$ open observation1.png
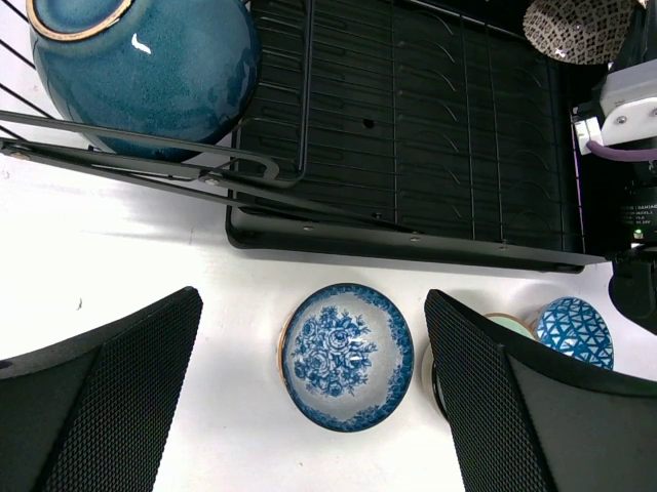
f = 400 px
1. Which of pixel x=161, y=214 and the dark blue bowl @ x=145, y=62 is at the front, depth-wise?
the dark blue bowl @ x=145, y=62
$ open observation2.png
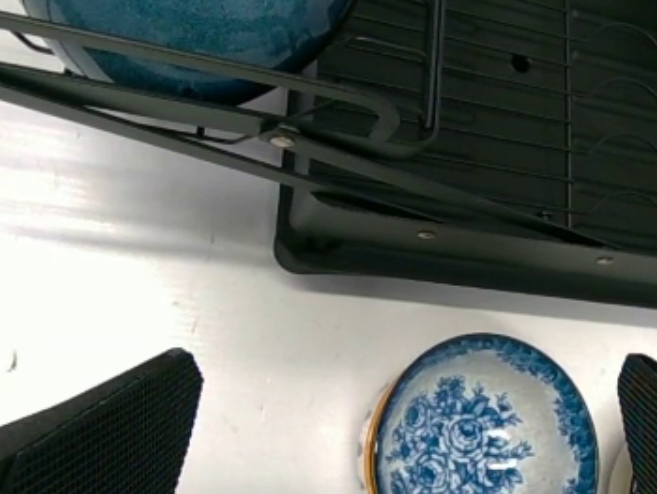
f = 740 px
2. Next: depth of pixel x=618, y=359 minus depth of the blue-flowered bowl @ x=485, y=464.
64 millimeters
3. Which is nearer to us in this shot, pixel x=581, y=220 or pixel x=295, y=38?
pixel x=295, y=38
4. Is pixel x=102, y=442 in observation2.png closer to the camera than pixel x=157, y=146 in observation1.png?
yes
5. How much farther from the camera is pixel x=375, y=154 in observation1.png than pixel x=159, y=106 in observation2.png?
170 millimeters
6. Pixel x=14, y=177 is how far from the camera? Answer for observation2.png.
384 millimeters
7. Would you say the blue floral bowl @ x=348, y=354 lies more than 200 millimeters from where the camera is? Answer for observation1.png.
yes
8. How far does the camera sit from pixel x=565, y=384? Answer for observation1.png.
67 millimeters
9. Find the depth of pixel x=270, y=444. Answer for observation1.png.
364 millimeters
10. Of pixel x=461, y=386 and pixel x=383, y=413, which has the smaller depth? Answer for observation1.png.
pixel x=461, y=386
